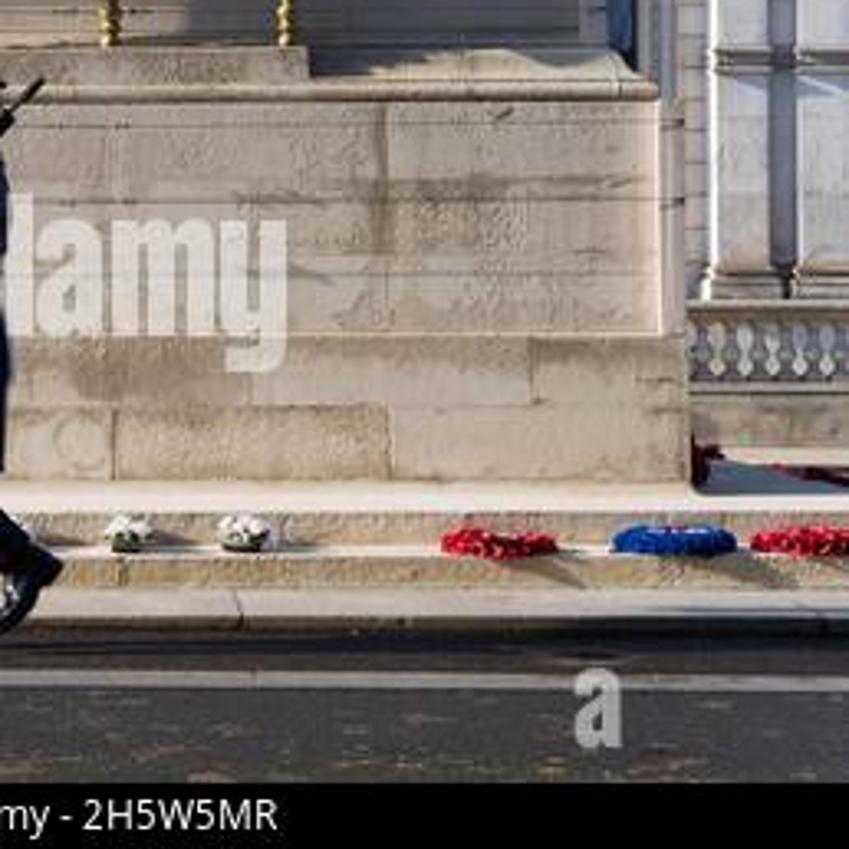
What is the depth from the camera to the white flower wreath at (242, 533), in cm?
1354.7
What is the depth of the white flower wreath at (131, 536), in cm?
1355.5
